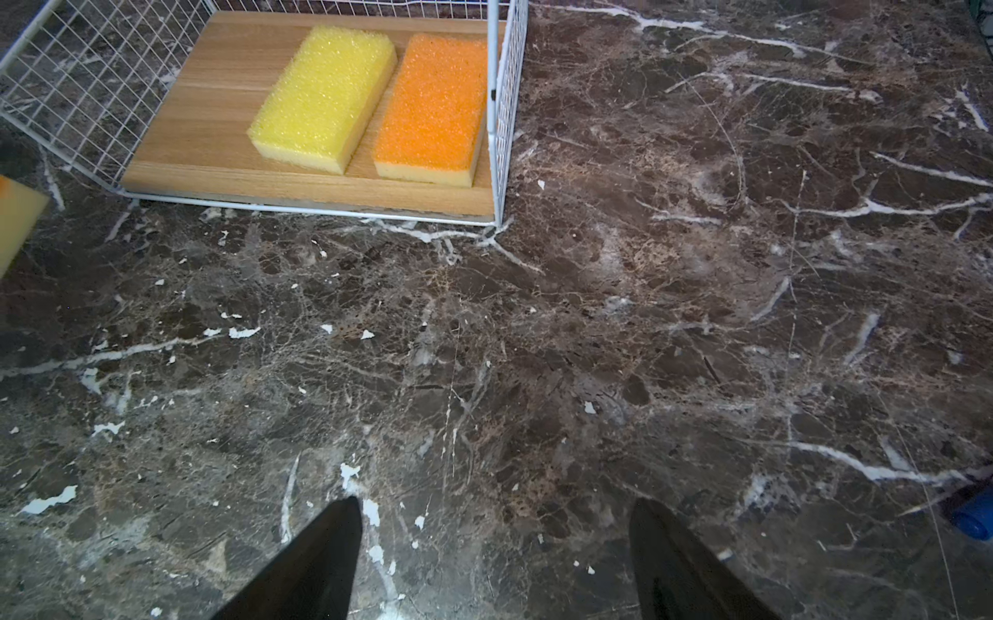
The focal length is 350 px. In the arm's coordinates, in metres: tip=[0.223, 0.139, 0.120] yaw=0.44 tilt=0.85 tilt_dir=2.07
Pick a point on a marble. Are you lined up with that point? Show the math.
Marble: at (711, 337)
Where the gripper would land if lowered vertically: (502, 493)
Offset right in the image ≈ 0.135 m
Offset up in the image ≈ 0.085 m
Image right, in the arm's axes = (cos(yaw), sin(yaw)) = (cos(0.44), sin(0.44)) = (0.905, 0.426)
Image up, in the arm's axes = (-sin(yaw), cos(yaw)) = (-0.426, 0.905)
Move = offset right × image right + offset up × image up = 0.135 × (0.905, 0.426) + 0.085 × (-0.426, 0.905) = (0.086, 0.134) m
Target = tip + move = (0.223, 0.139) + (0.086, 0.134) = (0.309, 0.273) m
Distance to move = √(0.086² + 0.134²) = 0.159 m
Lined up (within 0.02 m)? 0.159 ≥ 0.02, so no
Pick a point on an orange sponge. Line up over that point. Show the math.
Orange sponge: at (429, 140)
Where the gripper would land if lowered vertically: (502, 493)
Offset right in the image ≈ -0.046 m
Offset up in the image ≈ 0.211 m
Image right, in the arm's axes = (cos(yaw), sin(yaw)) = (cos(0.44), sin(0.44)) = (0.905, 0.426)
Image up, in the arm's axes = (-sin(yaw), cos(yaw)) = (-0.426, 0.905)
Move = offset right × image right + offset up × image up = -0.046 × (0.905, 0.426) + 0.211 × (-0.426, 0.905) = (-0.132, 0.171) m
Target = tip + move = (0.223, 0.139) + (-0.132, 0.171) = (0.091, 0.310) m
Distance to move = √((-0.132)² + 0.171²) = 0.216 m
Lined up before the move (within 0.02 m)? 0.216 ≥ 0.02, so no
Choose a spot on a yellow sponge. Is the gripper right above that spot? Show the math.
Yellow sponge: at (312, 119)
Where the gripper would land if lowered vertically: (502, 493)
Offset right in the image ≈ -0.132 m
Offset up in the image ≈ 0.234 m
Image right, in the arm's axes = (cos(yaw), sin(yaw)) = (cos(0.44), sin(0.44)) = (0.905, 0.426)
Image up, in the arm's axes = (-sin(yaw), cos(yaw)) = (-0.426, 0.905)
Move = offset right × image right + offset up × image up = -0.132 × (0.905, 0.426) + 0.234 × (-0.426, 0.905) = (-0.219, 0.156) m
Target = tip + move = (0.223, 0.139) + (-0.219, 0.156) = (0.004, 0.295) m
Distance to move = √((-0.219)² + 0.156²) = 0.269 m
Lined up (within 0.02 m)? 0.269 ≥ 0.02, so no
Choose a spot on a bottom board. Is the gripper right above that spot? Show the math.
Bottom board: at (198, 158)
Where the gripper would land if lowered vertically: (502, 493)
Offset right in the image ≈ -0.231 m
Offset up in the image ≈ 0.225 m
Image right, in the arm's axes = (cos(yaw), sin(yaw)) = (cos(0.44), sin(0.44)) = (0.905, 0.426)
Image up, in the arm's axes = (-sin(yaw), cos(yaw)) = (-0.426, 0.905)
Move = offset right × image right + offset up × image up = -0.231 × (0.905, 0.426) + 0.225 × (-0.426, 0.905) = (-0.305, 0.105) m
Target = tip + move = (0.223, 0.139) + (-0.305, 0.105) = (-0.082, 0.244) m
Distance to move = √((-0.305)² + 0.105²) = 0.323 m
Lined up (within 0.02 m)? 0.323 ≥ 0.02, so no
